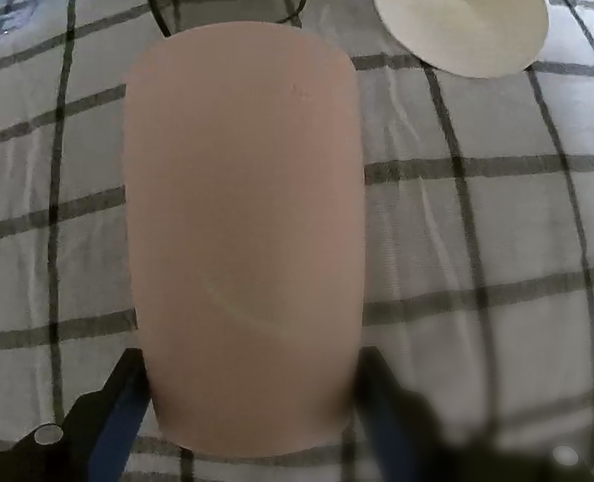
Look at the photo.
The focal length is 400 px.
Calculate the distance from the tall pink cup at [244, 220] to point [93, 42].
6.5 inches
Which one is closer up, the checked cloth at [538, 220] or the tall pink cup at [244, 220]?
the tall pink cup
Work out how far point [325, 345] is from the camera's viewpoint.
3.7 inches
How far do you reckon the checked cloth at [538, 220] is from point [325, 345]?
4.7 inches
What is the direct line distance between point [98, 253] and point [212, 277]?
3.6 inches
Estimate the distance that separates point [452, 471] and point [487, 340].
3.5 inches
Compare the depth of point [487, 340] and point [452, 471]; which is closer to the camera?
point [452, 471]
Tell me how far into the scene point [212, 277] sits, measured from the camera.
3.5 inches
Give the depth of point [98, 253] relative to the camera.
6.1 inches
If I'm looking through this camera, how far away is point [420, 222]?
6.0 inches
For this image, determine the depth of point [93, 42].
6.9 inches
